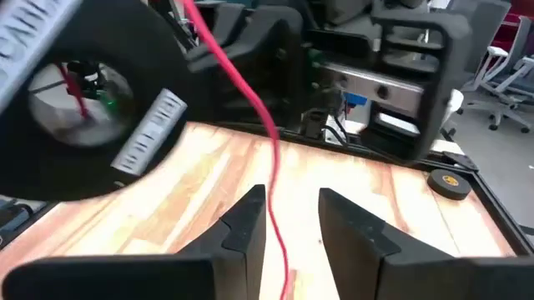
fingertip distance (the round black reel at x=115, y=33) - 8.1 cm
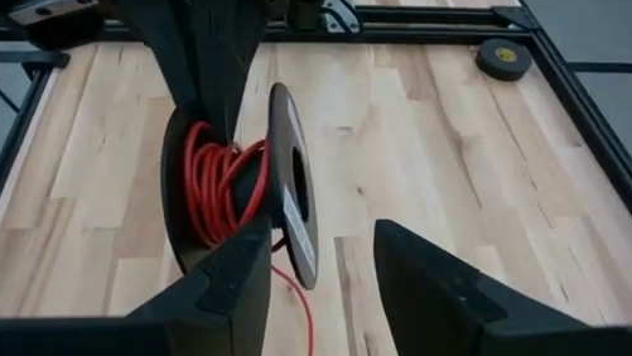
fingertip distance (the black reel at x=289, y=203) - 2.0 cm
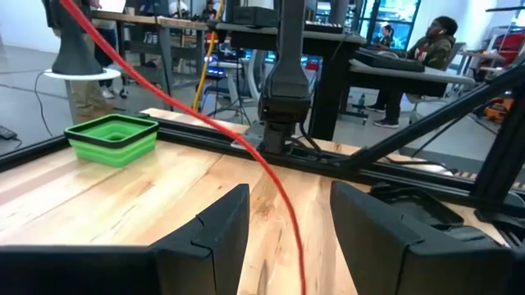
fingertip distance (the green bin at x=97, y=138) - 41.9 cm
